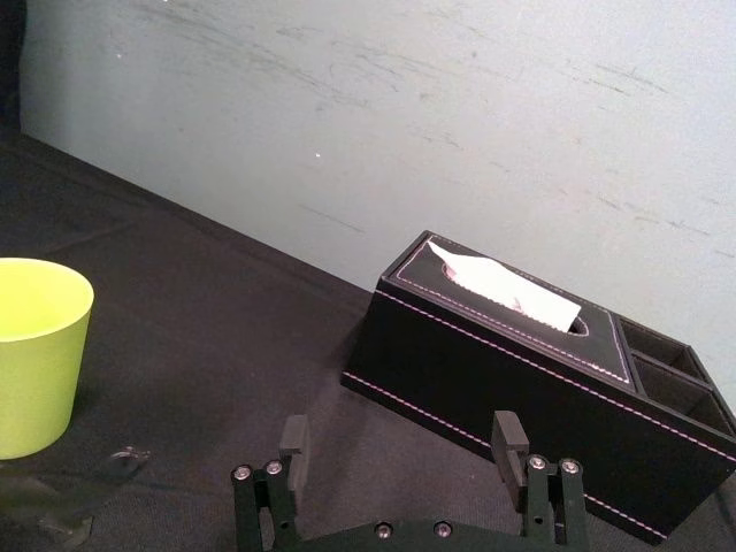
**Which is further off, the spot at pixel (713, 45) or the spot at pixel (33, 20)?**
the spot at pixel (33, 20)

**How do the spot at pixel (673, 381) and the spot at pixel (40, 453) compare, which is closer to the camera?**
the spot at pixel (40, 453)

**Find the distance between the spot at pixel (687, 250) and the camera. A rough figure will do. Don't use digits.**
fifty-nine centimetres

**distance from camera to the spot at pixel (400, 468)? A rough figure will do. Don't use digits.**
twenty-nine centimetres

**what depth is the spot at pixel (22, 408) at
A rough figure will do. Don't use digits.**
twenty centimetres

**How far would I have to move to get from the spot at pixel (22, 408) to the spot at pixel (33, 20) in a straight line? A rough figure will do. Don't use digits.**
ninety-one centimetres

